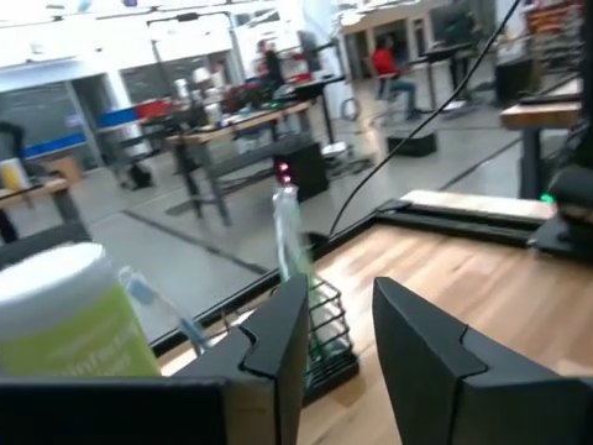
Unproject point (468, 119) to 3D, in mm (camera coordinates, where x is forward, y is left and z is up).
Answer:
(4638, -2037, 1218)

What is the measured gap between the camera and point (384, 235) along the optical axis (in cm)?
75.8

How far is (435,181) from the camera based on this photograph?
10.234 ft

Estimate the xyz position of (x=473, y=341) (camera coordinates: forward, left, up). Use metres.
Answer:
(0.066, -0.030, -0.020)

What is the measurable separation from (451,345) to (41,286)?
33.7cm

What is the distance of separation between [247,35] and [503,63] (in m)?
2.920

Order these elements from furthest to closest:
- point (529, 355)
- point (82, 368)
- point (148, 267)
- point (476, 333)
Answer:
point (148, 267)
point (529, 355)
point (82, 368)
point (476, 333)

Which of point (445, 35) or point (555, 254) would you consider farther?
point (445, 35)

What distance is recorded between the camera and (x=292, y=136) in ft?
11.198

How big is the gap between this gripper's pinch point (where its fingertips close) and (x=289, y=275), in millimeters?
335

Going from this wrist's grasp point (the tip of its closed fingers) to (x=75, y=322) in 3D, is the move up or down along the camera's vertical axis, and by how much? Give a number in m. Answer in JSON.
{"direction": "down", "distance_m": 0.059}

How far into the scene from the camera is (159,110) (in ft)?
12.543

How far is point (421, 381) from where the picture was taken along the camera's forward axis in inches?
2.91

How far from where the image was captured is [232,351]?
65 mm

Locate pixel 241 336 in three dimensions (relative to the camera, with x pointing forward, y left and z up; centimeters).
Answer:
(7.1, 1.0, -2.0)

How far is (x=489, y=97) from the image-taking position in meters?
5.012

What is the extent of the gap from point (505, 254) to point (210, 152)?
3.000m

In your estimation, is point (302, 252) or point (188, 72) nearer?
point (302, 252)

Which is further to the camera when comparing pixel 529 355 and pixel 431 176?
pixel 431 176

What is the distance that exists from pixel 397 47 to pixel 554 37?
6.158 ft

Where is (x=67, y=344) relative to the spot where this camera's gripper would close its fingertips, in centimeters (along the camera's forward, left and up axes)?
(21.4, 19.7, -7.7)

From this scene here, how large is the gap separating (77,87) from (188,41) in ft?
4.123

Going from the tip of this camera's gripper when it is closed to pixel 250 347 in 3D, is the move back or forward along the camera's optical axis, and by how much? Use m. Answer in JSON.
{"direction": "back", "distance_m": 0.043}

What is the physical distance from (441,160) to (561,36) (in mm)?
2695

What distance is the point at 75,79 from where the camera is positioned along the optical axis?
422.5 centimetres

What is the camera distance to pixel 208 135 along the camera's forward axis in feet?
9.803

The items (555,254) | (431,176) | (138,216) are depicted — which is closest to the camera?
(555,254)
